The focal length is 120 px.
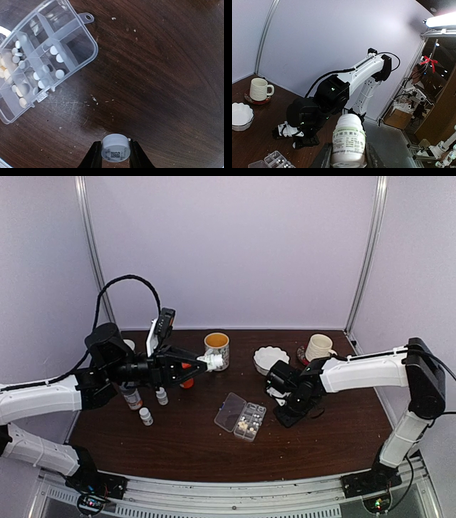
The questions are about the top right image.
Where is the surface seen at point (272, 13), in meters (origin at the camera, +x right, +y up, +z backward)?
(-0.513, 0.507, -0.583)

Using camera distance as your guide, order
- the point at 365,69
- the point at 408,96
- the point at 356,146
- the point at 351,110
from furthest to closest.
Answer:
the point at 408,96
the point at 351,110
the point at 365,69
the point at 356,146

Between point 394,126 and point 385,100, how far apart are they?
25.5cm

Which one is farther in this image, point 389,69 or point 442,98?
point 442,98

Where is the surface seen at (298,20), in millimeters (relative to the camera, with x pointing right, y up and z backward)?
(-313, 426, -627)

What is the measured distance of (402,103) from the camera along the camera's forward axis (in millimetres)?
821

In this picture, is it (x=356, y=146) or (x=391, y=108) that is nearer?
(x=356, y=146)

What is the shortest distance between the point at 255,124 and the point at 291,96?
0.322 m

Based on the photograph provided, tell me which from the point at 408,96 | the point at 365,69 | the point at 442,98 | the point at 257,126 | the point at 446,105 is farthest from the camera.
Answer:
the point at 442,98

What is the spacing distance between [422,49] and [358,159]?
0.829 meters

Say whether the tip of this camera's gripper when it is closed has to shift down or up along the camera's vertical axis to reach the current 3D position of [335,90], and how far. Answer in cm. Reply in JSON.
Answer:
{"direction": "up", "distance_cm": 4.7}

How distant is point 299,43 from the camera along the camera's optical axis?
0.678 metres

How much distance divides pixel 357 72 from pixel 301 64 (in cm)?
51.9

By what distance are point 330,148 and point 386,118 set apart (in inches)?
33.80

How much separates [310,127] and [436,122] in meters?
2.870

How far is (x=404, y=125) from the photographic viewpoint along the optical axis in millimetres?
882

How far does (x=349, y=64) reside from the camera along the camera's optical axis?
0.726 m

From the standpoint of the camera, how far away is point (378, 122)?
84.5 centimetres

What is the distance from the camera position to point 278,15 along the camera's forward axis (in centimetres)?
60.5

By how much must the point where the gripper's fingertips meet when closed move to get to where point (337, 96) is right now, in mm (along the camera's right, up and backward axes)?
(-24, 32, -195)

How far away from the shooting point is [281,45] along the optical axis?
2.222 feet

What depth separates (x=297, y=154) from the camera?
0.364 meters

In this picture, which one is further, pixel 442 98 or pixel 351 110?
pixel 442 98

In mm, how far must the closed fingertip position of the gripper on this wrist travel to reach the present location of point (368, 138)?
607

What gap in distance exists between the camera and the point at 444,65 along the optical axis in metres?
3.043

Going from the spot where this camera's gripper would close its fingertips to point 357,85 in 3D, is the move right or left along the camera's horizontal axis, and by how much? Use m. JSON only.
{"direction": "right", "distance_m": 0.028}

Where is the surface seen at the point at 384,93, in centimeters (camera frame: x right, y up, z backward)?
(25.7, -4.2, -79.6)
